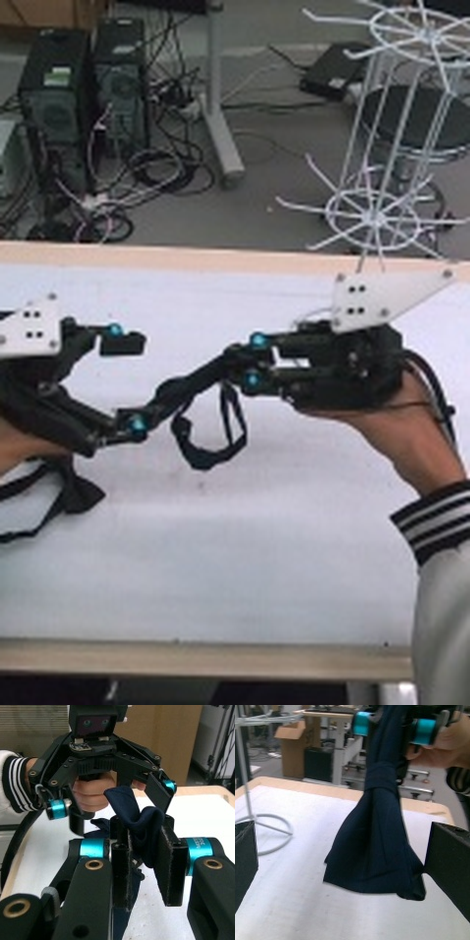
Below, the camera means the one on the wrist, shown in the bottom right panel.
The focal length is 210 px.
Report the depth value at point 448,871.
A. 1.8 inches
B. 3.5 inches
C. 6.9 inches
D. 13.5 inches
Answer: B
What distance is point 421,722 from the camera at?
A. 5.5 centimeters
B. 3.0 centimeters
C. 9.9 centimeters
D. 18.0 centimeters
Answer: D
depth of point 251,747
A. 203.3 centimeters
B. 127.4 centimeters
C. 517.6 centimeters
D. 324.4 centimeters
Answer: D
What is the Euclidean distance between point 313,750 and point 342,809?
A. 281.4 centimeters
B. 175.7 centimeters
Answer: B
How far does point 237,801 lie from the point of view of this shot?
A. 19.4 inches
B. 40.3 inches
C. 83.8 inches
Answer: A
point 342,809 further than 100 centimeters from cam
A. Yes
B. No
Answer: B
